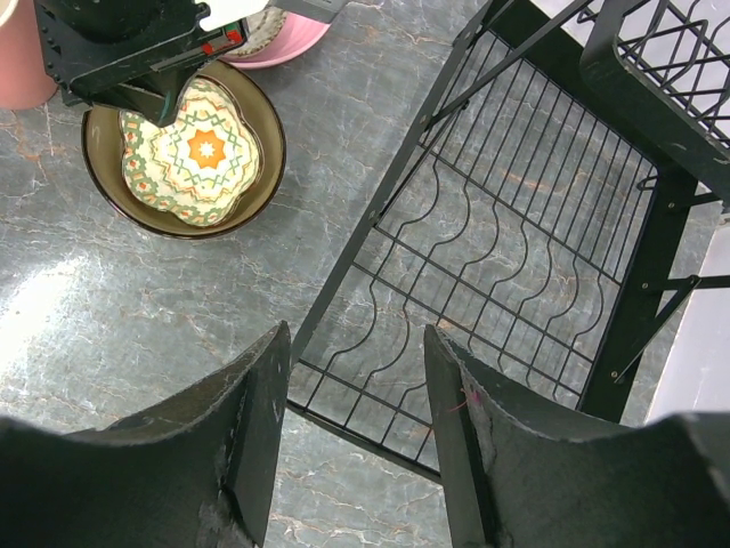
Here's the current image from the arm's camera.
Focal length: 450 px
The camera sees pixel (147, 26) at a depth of 20.5 cm.
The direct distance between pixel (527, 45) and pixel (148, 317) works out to 31.9 cm.
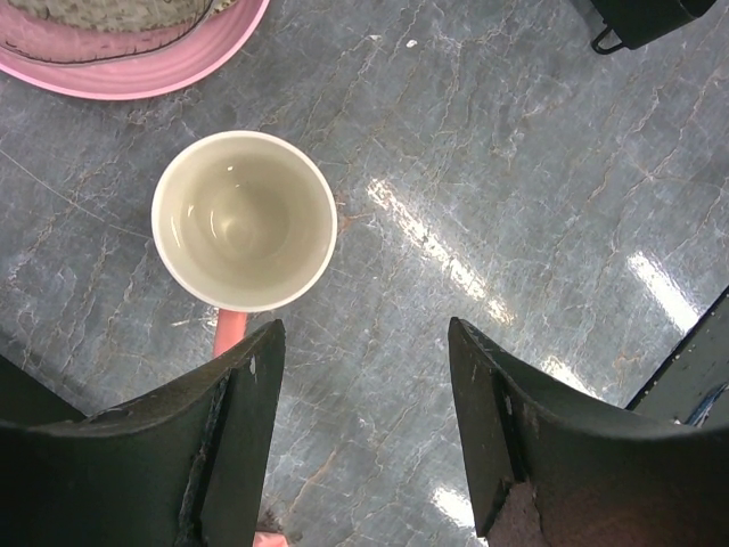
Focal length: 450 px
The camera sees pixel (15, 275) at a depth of 27.1 cm.
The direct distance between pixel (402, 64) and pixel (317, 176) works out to 15.9 cm.
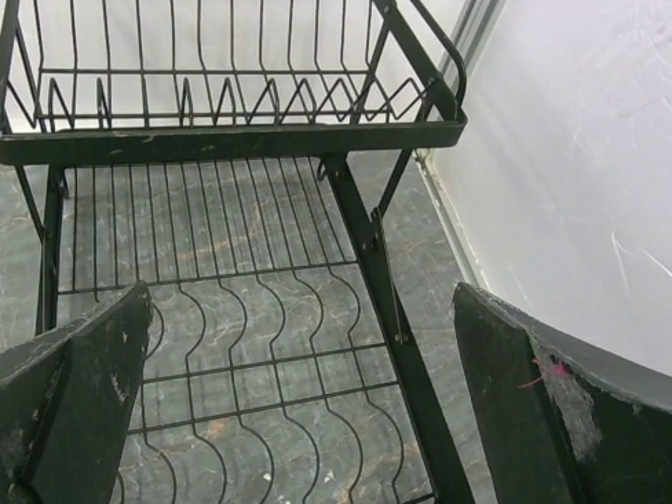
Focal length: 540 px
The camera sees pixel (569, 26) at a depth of 48.0 cm.
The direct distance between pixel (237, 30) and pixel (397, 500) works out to 46.7 cm.
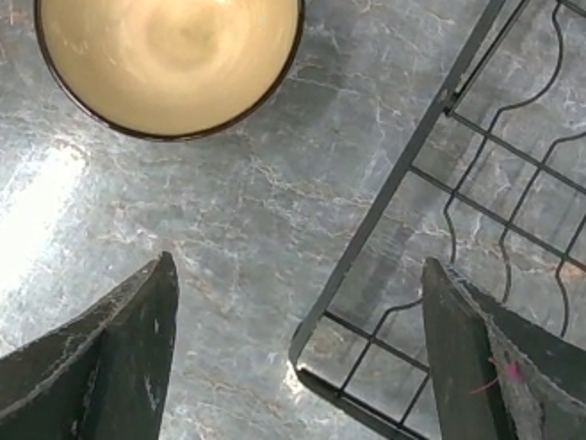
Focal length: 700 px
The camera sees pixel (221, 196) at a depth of 39.1 cm.
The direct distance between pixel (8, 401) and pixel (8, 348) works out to 33.0 cm.
